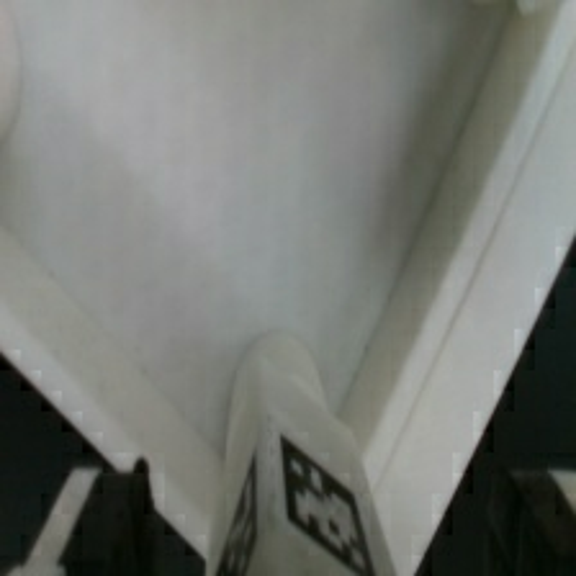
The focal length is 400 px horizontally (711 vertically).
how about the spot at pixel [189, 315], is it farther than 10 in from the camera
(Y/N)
N
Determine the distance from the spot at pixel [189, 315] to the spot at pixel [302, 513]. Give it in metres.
0.074 m
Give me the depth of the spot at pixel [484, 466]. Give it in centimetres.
15.9 cm
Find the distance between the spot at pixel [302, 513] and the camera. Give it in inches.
3.1 in
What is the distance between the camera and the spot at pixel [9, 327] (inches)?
4.3 in
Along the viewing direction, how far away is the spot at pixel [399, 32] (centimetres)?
13.5 cm
